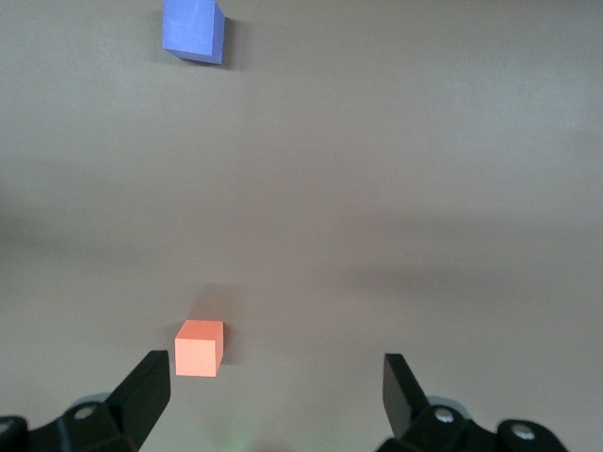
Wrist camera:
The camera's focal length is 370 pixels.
Operator: Is the purple block at (193, 28) located at a straight-line distance greater than 27 cm from the gripper's fingertips? Write 1 for yes and 0 for no.
Robot: 1
Operator: Is the orange block at (200, 348) situated within 60 cm of the tips of the gripper's fingers, straight-line? Write 1 for yes and 0 for no.
Robot: 1
